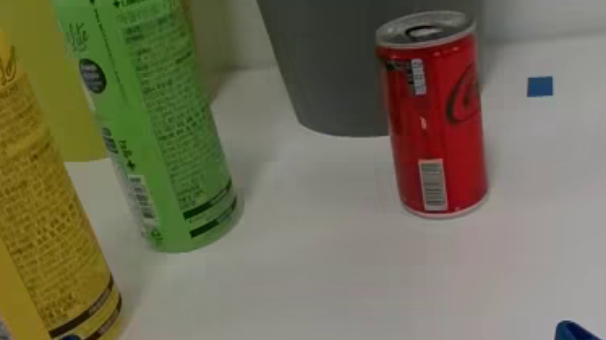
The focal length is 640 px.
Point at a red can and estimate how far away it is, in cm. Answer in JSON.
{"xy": [428, 73], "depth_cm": 31.5}
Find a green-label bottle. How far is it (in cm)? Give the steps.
Pixel: (132, 41)
Edge pixels: (83, 81), (193, 42)
Size in the image = √((193 - 83)² + (81 - 42)²) = 117 px
Actual size ≈ 6.2 cm
Depth = focal length × actual size / size in the image = 640 × 6.2 / 117 = 33.9 cm
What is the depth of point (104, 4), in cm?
30.8
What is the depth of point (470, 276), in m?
0.310
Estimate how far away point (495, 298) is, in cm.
29.3
